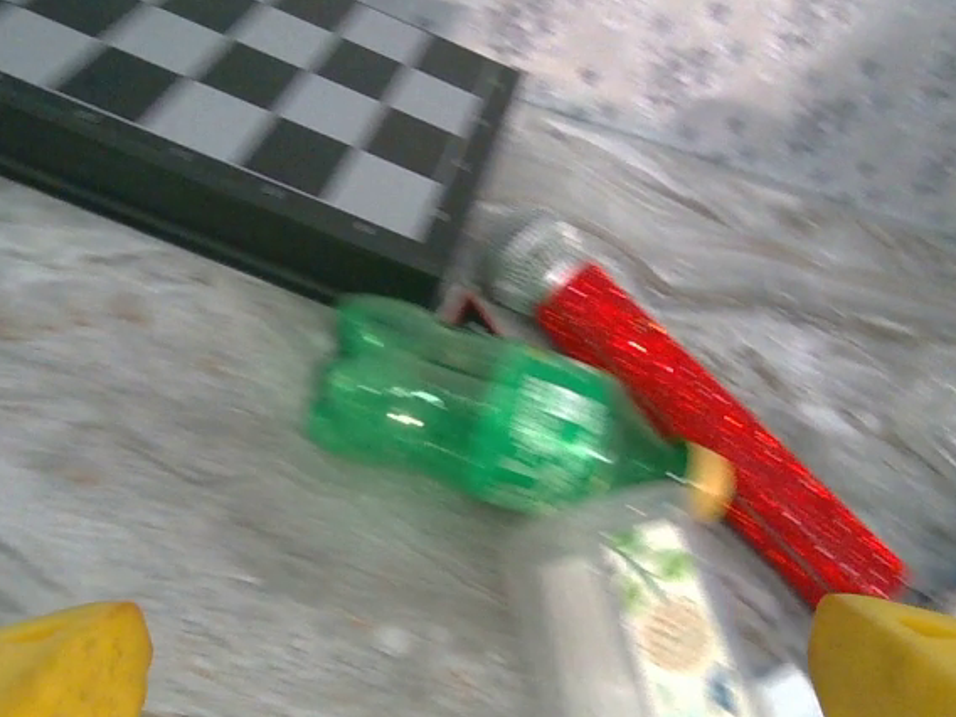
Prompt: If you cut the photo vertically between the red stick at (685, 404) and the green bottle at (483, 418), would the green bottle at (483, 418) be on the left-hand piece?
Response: yes

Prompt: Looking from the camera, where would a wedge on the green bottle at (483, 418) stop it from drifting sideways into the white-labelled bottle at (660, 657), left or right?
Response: right

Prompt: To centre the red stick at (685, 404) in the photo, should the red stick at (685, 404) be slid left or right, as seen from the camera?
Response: left

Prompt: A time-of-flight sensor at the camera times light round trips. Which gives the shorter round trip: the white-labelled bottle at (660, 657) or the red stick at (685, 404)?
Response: the white-labelled bottle

